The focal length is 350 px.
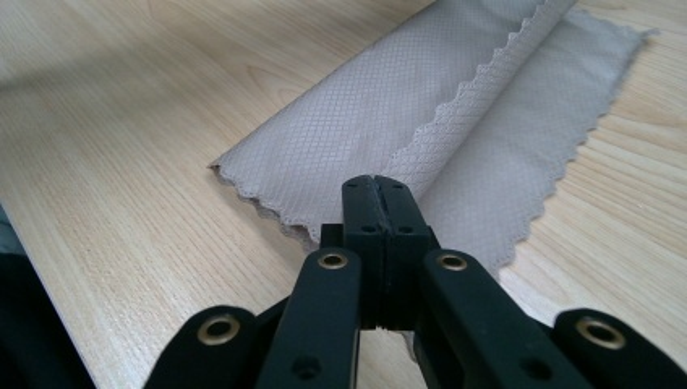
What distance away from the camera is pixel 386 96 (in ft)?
0.624

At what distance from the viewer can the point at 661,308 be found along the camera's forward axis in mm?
126

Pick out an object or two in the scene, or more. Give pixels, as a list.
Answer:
- cloth (452, 122)

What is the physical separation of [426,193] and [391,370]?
0.242ft

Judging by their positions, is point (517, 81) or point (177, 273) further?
point (517, 81)

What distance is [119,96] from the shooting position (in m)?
0.202

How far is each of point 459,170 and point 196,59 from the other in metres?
0.174

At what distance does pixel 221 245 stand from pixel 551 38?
0.775 feet

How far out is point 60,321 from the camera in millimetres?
133

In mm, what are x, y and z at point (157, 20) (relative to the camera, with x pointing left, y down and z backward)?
(132, -124, -250)

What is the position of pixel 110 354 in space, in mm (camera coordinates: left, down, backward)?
(81, 56, -122)

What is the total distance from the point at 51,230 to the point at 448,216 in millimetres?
171

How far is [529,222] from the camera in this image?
14.8 cm

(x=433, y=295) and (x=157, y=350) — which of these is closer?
(x=433, y=295)

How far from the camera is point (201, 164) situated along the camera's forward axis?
0.171 metres

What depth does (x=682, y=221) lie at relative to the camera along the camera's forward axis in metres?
0.147

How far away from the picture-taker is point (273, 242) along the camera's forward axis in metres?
0.146

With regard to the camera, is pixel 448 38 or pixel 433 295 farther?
pixel 448 38
